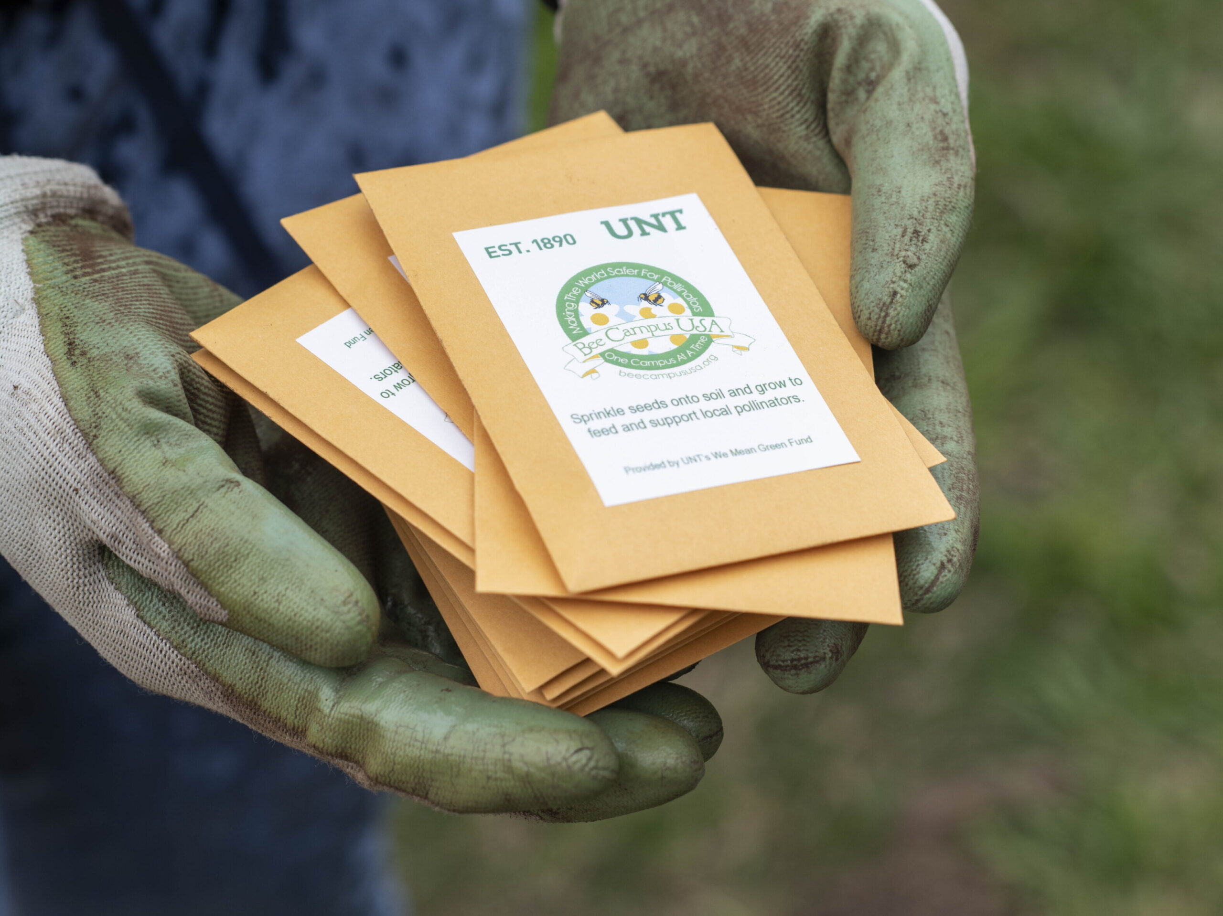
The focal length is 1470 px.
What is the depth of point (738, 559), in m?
0.283
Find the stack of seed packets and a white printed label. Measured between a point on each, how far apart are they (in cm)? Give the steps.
Stack of seed packets: at (597, 400), depth ≈ 30.0 cm
White printed label: at (656, 349), depth ≈ 30.9 cm
Gap in the image plane ≈ 1.7 cm
Depth gap = 30.9 − 30.0 = 0.9 cm
Total distance = √(gap in the image plane² + depth gap²) = √(1.7² + 0.9²) = 1.9 cm
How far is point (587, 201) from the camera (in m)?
0.336
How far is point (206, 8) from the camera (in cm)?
36.7
